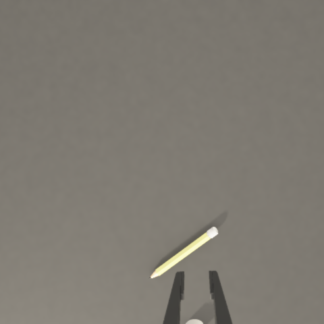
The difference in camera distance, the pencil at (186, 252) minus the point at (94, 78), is 59 mm.
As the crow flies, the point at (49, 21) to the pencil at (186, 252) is 267 mm.
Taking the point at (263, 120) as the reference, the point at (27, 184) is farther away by 57 mm.
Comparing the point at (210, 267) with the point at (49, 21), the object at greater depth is the point at (210, 267).
